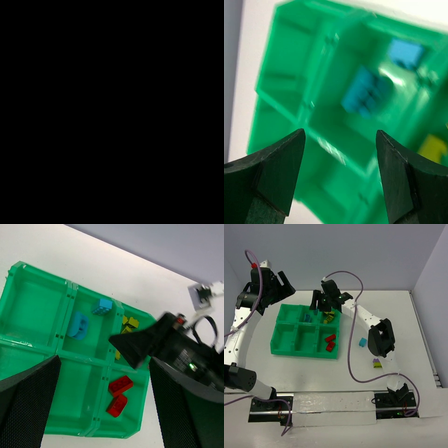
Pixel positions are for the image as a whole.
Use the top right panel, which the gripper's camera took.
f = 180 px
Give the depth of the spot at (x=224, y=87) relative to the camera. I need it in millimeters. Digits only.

548

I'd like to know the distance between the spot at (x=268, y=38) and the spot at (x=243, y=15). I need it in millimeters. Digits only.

248

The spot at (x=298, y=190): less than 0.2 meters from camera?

No.

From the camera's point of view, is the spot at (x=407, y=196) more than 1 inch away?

Yes.

